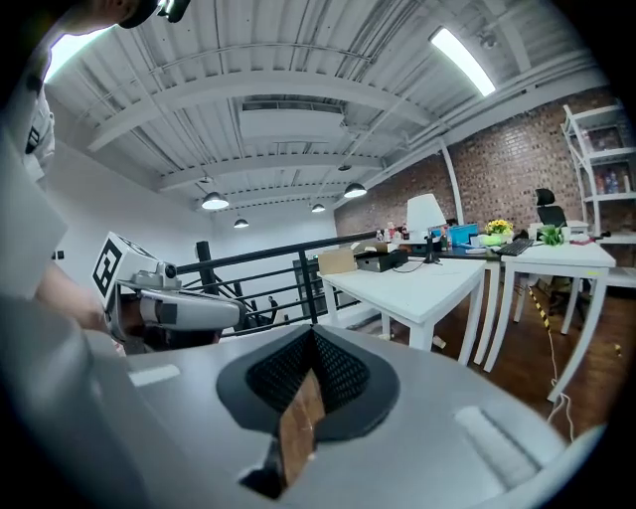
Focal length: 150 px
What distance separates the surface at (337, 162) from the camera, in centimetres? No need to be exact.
335 cm

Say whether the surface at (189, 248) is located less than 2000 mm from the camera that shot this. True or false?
false

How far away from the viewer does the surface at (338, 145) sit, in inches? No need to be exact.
118 in

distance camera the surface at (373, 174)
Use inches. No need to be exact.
175 in

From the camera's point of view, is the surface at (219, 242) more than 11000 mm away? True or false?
false

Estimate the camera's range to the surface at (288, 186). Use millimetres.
4979 mm

